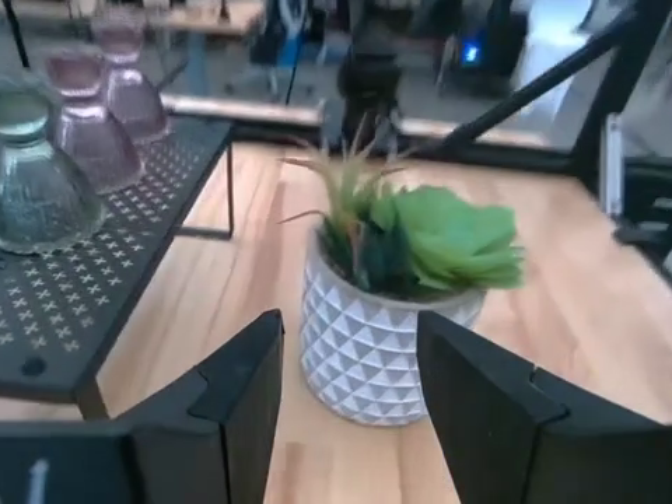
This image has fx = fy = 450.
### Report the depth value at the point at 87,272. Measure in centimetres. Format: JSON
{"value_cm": 24.8}

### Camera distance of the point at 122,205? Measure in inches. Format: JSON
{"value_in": 12.1}

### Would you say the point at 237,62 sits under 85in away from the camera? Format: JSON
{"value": false}

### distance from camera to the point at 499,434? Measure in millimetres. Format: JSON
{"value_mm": 70}

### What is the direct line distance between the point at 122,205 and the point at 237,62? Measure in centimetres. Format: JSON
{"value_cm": 381.7}

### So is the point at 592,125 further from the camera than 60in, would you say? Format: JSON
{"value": false}

